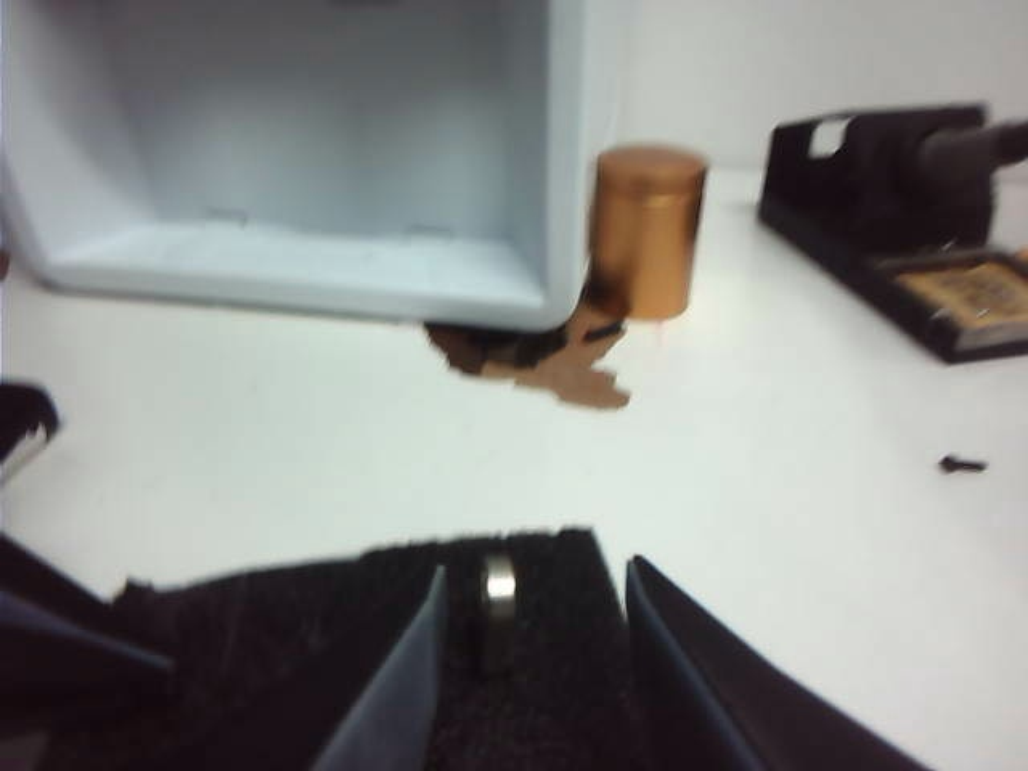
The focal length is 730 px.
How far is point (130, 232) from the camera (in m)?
0.35
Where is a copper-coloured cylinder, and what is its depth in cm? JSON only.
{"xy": [648, 201], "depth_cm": 28.9}
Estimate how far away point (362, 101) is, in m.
0.30
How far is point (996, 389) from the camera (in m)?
0.27
